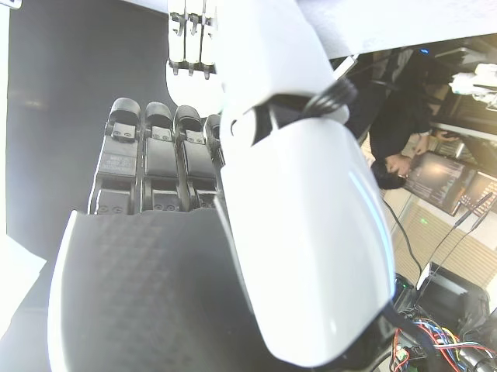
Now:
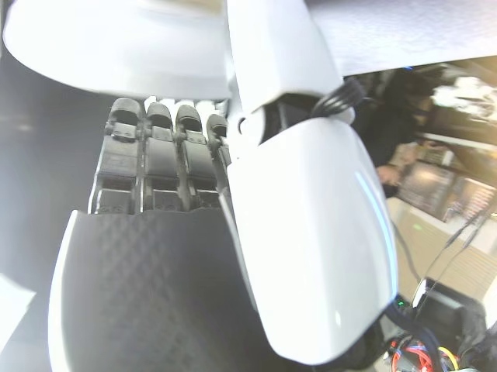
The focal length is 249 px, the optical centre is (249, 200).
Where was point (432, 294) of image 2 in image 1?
[435, 279]
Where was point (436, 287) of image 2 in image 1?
[439, 270]
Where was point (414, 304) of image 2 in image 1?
[417, 287]
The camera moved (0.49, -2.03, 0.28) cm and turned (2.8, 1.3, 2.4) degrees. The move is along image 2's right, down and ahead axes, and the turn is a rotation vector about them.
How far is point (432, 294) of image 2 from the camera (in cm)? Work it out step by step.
In image 1: (435, 279)
Lens distortion: too large to triangulate
Estimated depth ≈ 42.8 cm
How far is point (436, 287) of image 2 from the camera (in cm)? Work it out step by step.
In image 1: (439, 270)
Lens distortion: too large to triangulate
Estimated depth ≈ 43.3 cm
